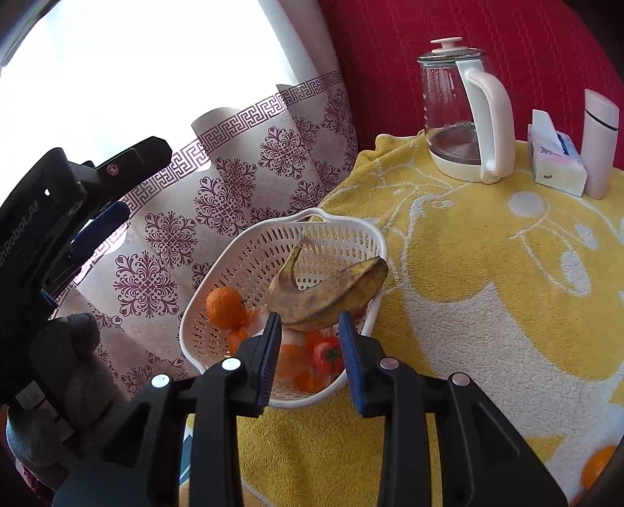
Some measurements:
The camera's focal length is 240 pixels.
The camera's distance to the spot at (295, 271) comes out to 27.0 cm.
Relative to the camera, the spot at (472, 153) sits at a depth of 25.1 cm.
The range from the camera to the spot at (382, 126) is 74.7 cm.
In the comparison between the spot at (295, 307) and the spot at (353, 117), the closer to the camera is the spot at (295, 307).
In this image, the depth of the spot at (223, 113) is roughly 45.5 cm.
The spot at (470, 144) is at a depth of 24.5 cm.
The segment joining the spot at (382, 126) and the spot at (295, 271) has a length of 73.6 cm.
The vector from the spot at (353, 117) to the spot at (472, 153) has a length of 67.4 cm.
